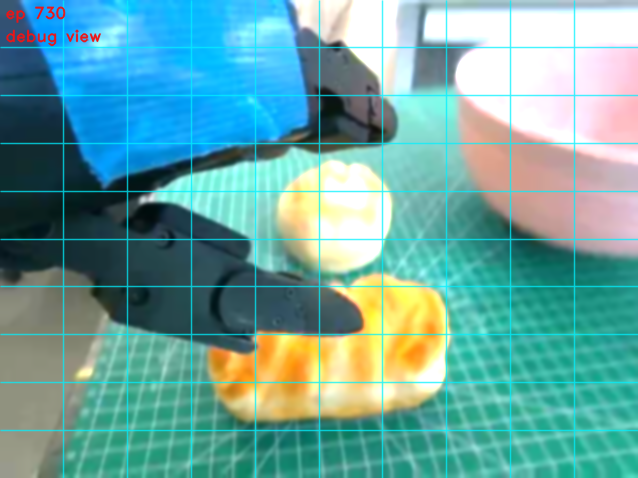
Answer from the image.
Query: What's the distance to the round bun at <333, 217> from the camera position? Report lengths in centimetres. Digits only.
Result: 23.0
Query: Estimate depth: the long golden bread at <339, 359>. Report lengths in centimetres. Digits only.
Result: 16.2
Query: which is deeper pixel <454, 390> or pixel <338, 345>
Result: pixel <454, 390>
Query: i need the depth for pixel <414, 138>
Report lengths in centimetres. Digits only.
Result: 38.5
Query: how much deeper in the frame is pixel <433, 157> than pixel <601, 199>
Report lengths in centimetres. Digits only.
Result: 16.9
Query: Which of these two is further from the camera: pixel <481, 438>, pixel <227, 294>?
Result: pixel <481, 438>
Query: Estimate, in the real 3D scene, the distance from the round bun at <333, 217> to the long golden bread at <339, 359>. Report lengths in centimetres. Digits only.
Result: 9.3
